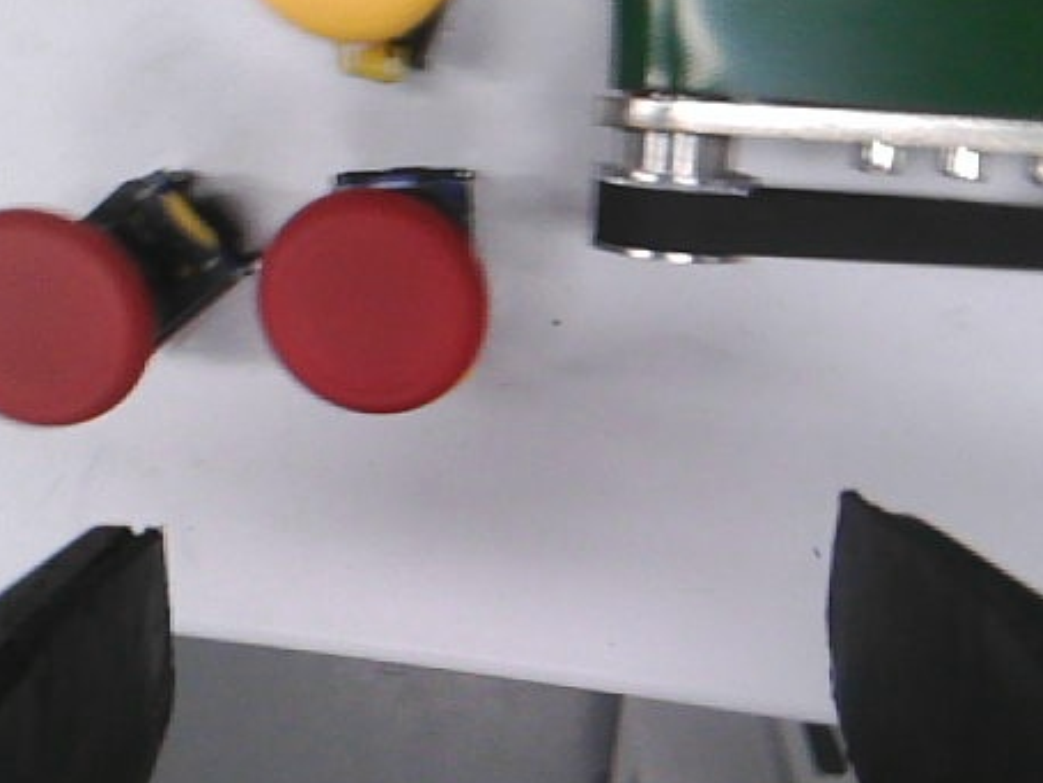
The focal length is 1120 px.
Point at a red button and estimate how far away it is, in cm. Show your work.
Pixel: (37, 306)
Opposite edges: (10, 417), (65, 218)
Size in pixels = sqrt((65 - 10)^2 + (417 - 218)^2) = 206 px
True size ≈ 3.6 cm
Distance = focal length * true size / size in pixels = 1120 * 3.6 / 206 = 19.6 cm
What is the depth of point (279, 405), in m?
0.267
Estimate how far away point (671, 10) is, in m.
0.177
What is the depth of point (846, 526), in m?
0.118
